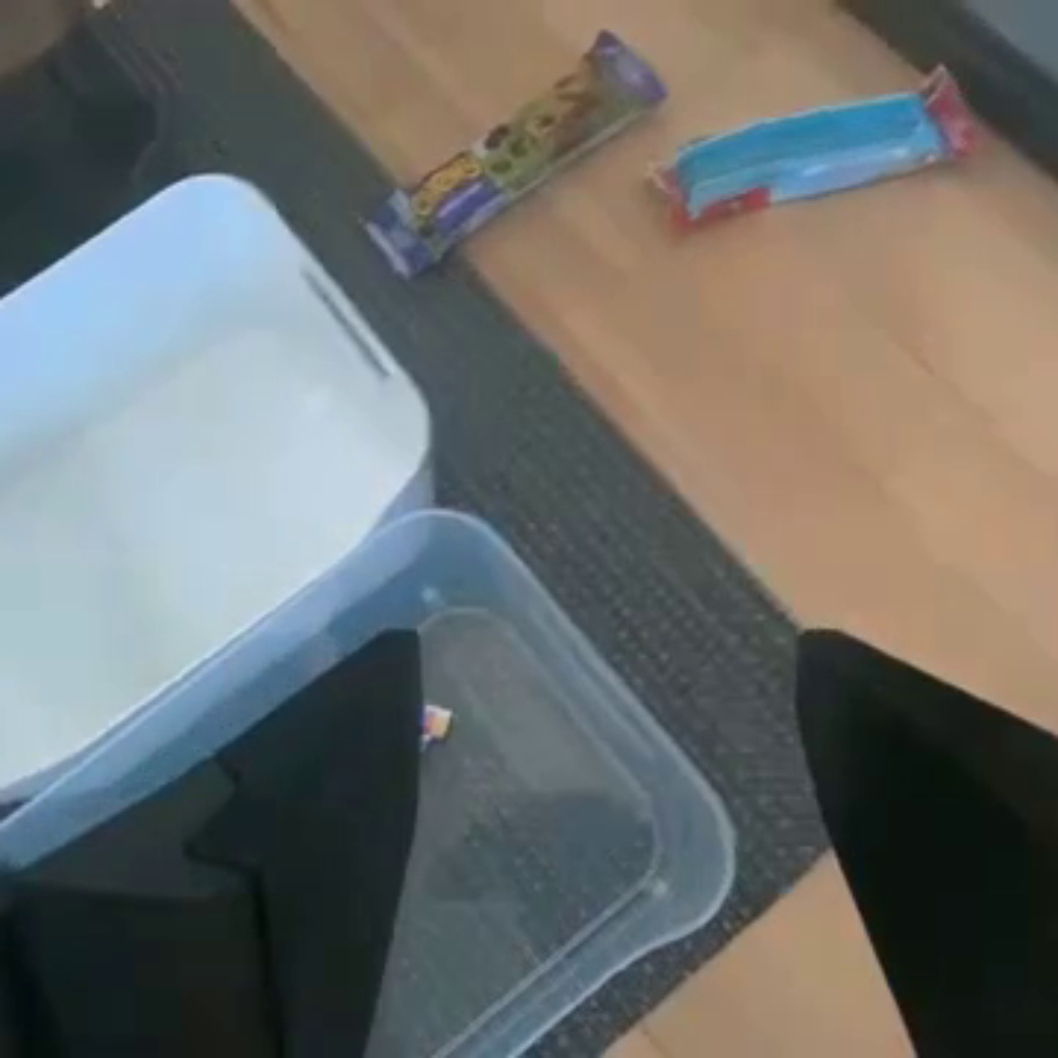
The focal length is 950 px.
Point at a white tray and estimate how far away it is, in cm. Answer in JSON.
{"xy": [51, 512], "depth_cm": 37.5}
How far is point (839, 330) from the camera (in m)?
0.378
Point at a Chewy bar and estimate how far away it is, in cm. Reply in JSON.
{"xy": [606, 92], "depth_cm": 40.1}
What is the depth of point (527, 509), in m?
0.366
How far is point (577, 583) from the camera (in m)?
0.356
